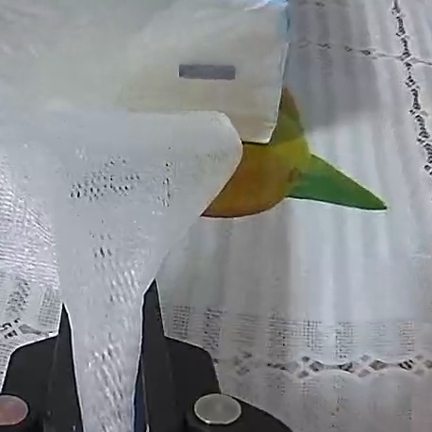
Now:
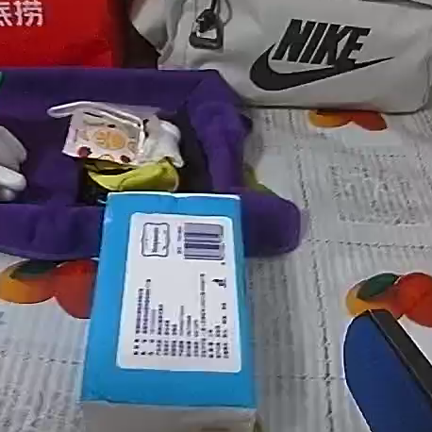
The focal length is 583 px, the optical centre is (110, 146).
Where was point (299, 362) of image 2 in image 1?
[358, 31]
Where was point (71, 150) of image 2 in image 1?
out of view
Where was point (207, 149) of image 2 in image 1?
out of view
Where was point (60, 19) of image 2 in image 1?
out of view
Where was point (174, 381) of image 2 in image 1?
out of view
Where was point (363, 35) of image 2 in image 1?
out of view
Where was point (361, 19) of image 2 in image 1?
out of view
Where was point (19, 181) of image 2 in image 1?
out of view
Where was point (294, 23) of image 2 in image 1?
out of view
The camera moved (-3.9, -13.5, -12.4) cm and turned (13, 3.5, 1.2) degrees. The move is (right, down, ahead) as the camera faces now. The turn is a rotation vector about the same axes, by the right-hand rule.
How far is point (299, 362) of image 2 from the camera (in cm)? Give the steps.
Match in image 1: (358, 31)
Lens distortion: too large to triangulate
Estimated depth ≈ 33.7 cm
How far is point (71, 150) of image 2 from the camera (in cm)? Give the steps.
Match in image 1: out of view, so can't triangulate
Estimated depth ≈ 46.4 cm
